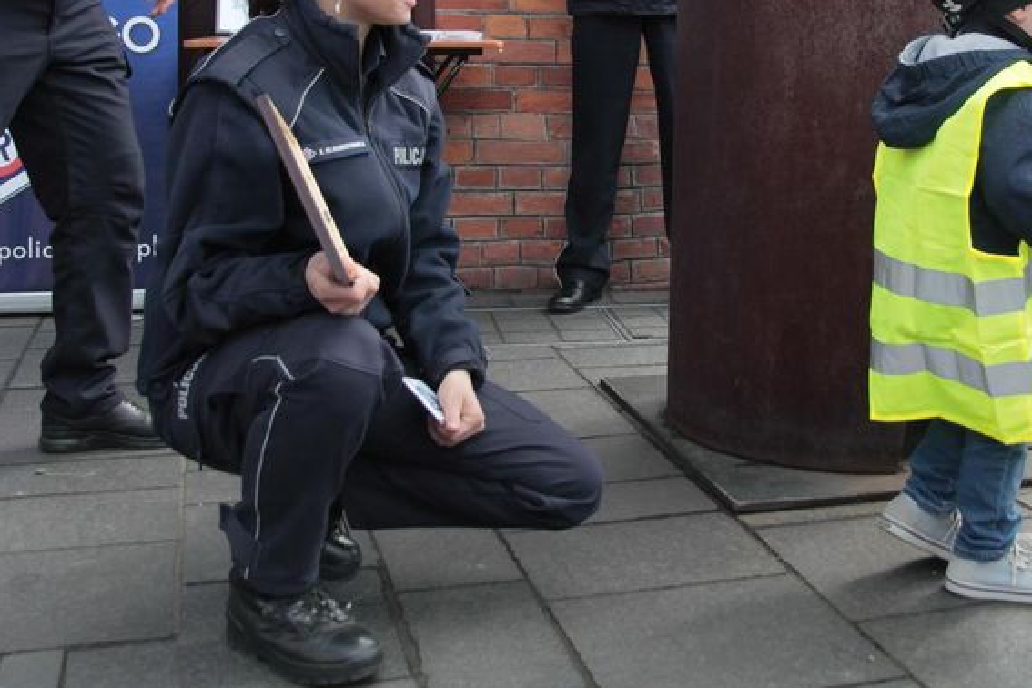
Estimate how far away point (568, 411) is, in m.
4.617
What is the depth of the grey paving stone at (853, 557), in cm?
344.1
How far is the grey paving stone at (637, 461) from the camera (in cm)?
418.4
